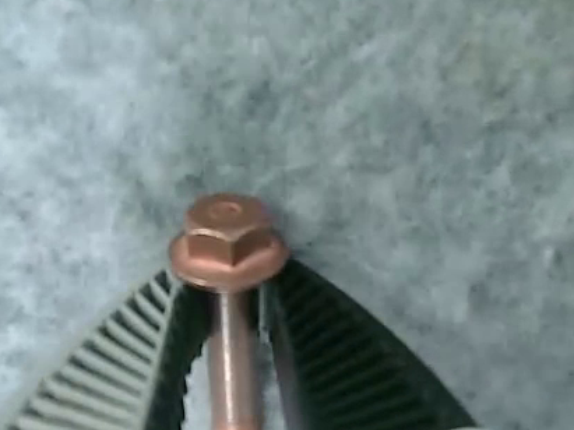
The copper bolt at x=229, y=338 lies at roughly 11.6 centimetres from the camera.
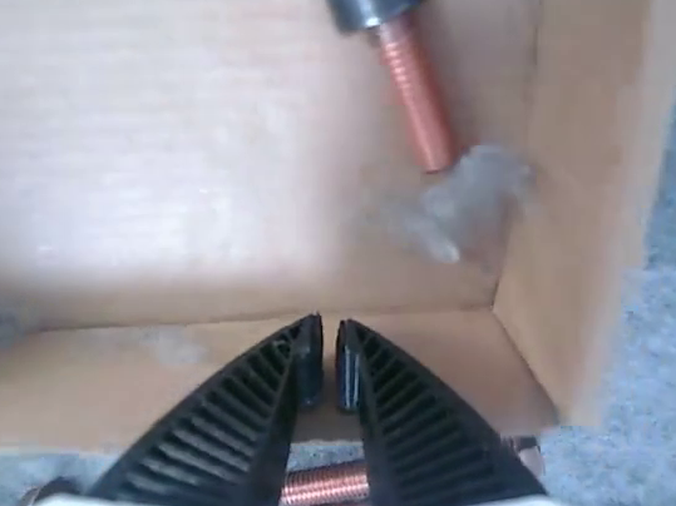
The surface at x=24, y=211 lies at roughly 13.9 centimetres from the camera.
